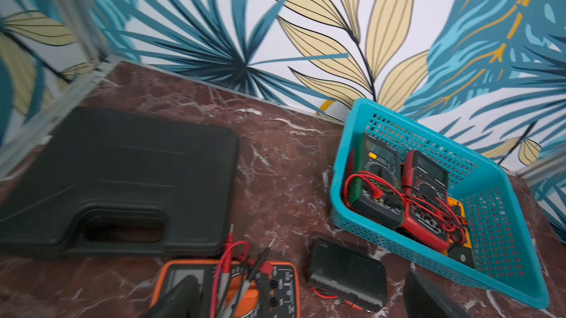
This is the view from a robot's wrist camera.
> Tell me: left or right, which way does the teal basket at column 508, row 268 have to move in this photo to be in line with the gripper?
Left
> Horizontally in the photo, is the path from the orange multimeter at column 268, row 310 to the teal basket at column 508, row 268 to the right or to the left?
Right
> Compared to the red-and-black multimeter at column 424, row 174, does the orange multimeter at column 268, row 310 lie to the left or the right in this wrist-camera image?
Left
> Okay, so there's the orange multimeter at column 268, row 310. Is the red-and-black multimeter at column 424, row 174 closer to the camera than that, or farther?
Farther
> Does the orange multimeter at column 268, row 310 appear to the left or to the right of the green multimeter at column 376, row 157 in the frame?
Left
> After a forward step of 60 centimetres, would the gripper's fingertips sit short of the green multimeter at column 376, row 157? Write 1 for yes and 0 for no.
0
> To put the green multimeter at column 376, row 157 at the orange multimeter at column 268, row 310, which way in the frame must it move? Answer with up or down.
Down
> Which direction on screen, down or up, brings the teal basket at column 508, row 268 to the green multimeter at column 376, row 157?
Up
